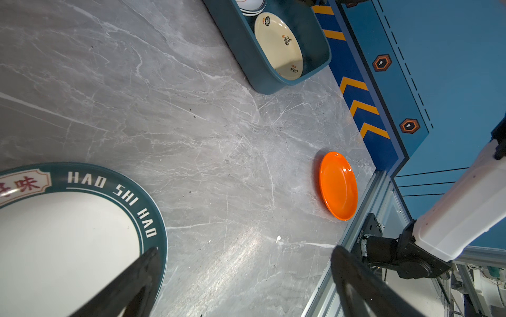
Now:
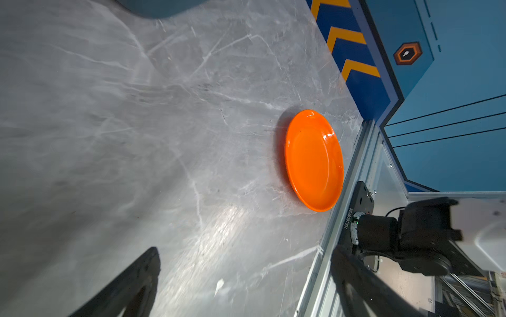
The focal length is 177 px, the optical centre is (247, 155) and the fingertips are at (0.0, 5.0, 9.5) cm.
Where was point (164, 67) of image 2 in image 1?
[264, 116]
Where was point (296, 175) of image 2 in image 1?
[325, 192]
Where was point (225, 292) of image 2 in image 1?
[280, 244]
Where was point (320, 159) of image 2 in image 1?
[341, 185]
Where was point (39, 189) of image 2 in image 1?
[220, 160]
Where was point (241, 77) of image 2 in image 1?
[297, 126]
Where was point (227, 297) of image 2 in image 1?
[281, 247]
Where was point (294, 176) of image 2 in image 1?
[324, 191]
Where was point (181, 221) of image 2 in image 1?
[264, 195]
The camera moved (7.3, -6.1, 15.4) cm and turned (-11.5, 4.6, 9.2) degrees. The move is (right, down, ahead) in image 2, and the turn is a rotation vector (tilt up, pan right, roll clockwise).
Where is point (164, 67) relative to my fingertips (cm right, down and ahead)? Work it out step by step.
In image 1: (264, 116)
Lens distortion: small
Without the rotation = (264, 116) rotated by (11.5, -4.6, -9.2) degrees = (241, 76)
Shift in x = 241 - 164 = 77 px
Pixels from centre = 241 - 247 = -6 px
Depth = (focal length × move right - pixels from centre × move ahead) / shift = (177 × 7.3 - (-6) × 15.4) / 77 = (1292.1 - (-92.4)) / 77 = 1384.5 / 77 = 18.0 cm
Right of the camera ≈ -8.4 cm
Down from the camera ≈ -8.3 cm
From the fingertips = (right, down, depth) - fingertips = (-8.4, -8.3, 18.0) - (0.0, 5.0, 9.5) = (-8.4, -13.3, 8.5) cm
Between the fingers? no
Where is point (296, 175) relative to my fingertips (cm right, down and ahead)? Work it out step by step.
In image 1: (325, 192)
Lens distortion: small, but non-square pixels can throw off triangulation
Estimated depth ≈ 26.5 cm
Right of the camera ≈ 7.3 cm
Down from the camera ≈ 2.8 cm
From the fingertips = (right, down, depth) - fingertips = (7.3, 2.8, 26.5) - (0.0, 5.0, 9.5) = (7.3, -2.2, 17.0) cm
Between the fingers? no
